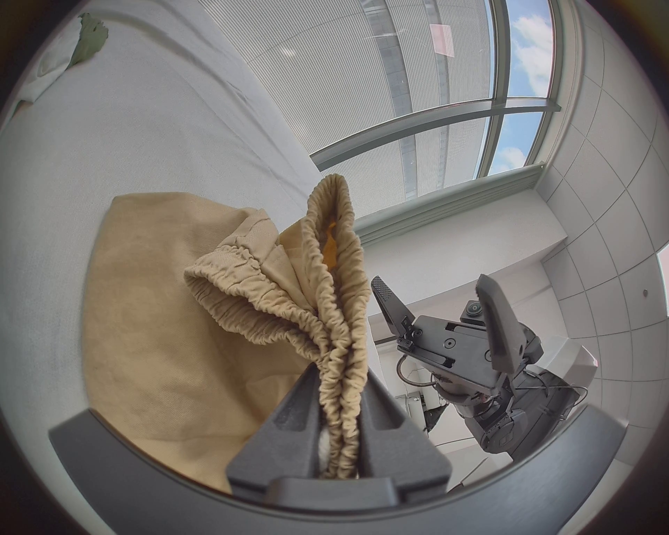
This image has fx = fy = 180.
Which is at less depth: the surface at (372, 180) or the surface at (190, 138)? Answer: The surface at (190, 138).
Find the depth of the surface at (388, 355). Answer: 2.13 meters.
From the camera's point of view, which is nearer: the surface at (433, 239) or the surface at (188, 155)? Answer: The surface at (188, 155).
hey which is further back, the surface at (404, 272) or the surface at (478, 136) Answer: The surface at (404, 272).
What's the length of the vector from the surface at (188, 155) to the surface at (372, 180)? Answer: 1.41 meters.
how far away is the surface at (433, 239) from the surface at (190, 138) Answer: 2.04 meters.
